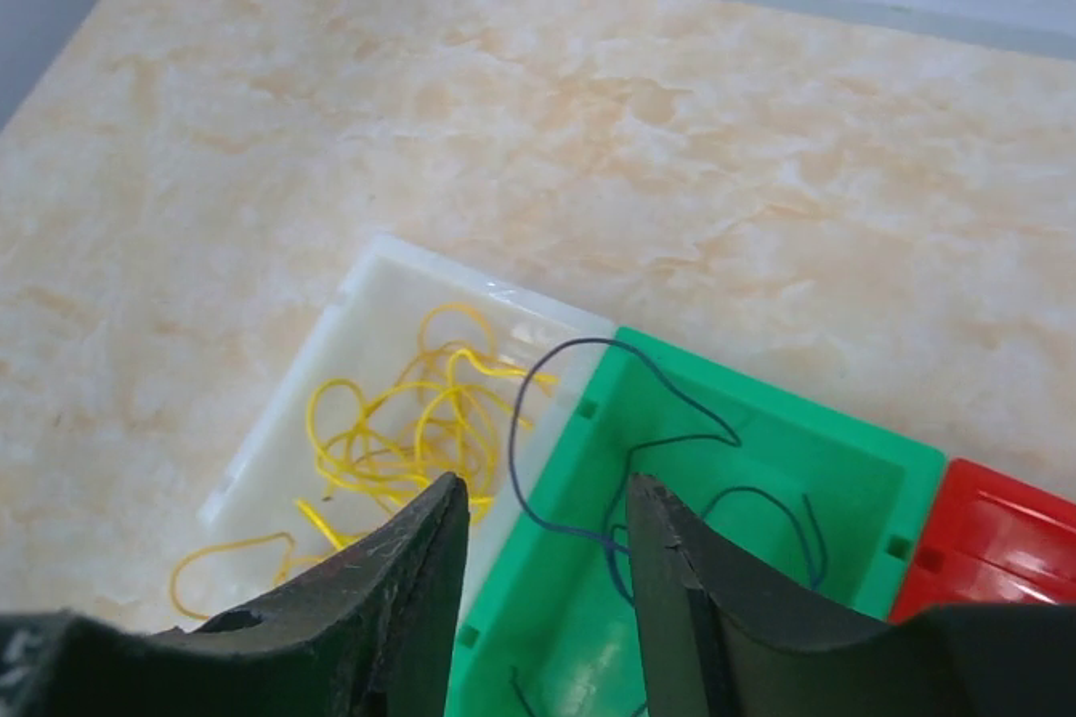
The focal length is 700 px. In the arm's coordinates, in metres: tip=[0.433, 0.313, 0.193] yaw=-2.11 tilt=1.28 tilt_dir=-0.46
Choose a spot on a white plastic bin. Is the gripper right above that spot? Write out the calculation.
White plastic bin: pixel (404, 279)
Going straight down, the gripper lands at: (644, 585)
Offset right in the image ≈ -0.092 m
Offset up in the image ≈ 0.122 m
Image right, in the arm's axes = (cos(yaw), sin(yaw)) = (cos(-2.11), sin(-2.11)) = (-0.513, -0.858)
Image up, in the arm's axes = (-sin(yaw), cos(yaw)) = (0.858, -0.513)
Move = offset right × image right + offset up × image up = -0.092 × (-0.513, -0.858) + 0.122 × (0.858, -0.513) = (0.152, 0.016) m
Target = tip + move = (0.433, 0.313) + (0.152, 0.016) = (0.585, 0.329) m
Length of the move = √(0.152² + 0.016²) = 0.153 m
Lined up (within 0.02 m)? 0.153 ≥ 0.02, so no
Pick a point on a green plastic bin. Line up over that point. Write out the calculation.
Green plastic bin: pixel (546, 629)
Going straight down, the gripper lands at: (644, 585)
Offset right in the image ≈ -0.041 m
Offset up in the image ≈ -0.020 m
Image right, in the arm's axes = (cos(yaw), sin(yaw)) = (cos(-2.11), sin(-2.11)) = (-0.513, -0.858)
Image up, in the arm's axes = (-sin(yaw), cos(yaw)) = (0.858, -0.513)
Move = offset right × image right + offset up × image up = -0.041 × (-0.513, -0.858) + (-0.020) × (0.858, -0.513) = (0.004, 0.045) m
Target = tip + move = (0.433, 0.313) + (0.004, 0.045) = (0.437, 0.358) m
Length of the move = √(0.004² + 0.045²) = 0.045 m
Lined up before moving (within 0.02 m)? 0.045 ≥ 0.02, so no
